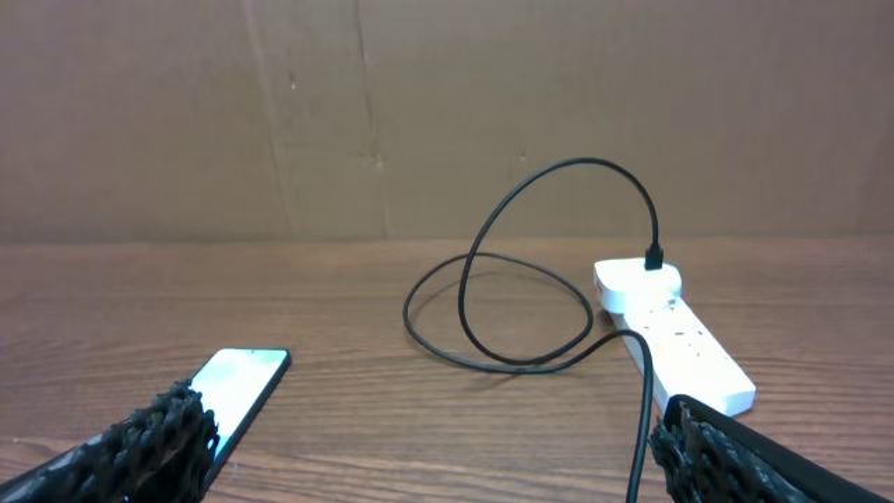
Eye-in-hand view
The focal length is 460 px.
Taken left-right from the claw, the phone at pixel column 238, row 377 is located 0.177 m left.
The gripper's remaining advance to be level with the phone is 0.233 m.
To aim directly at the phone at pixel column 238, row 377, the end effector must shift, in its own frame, down.
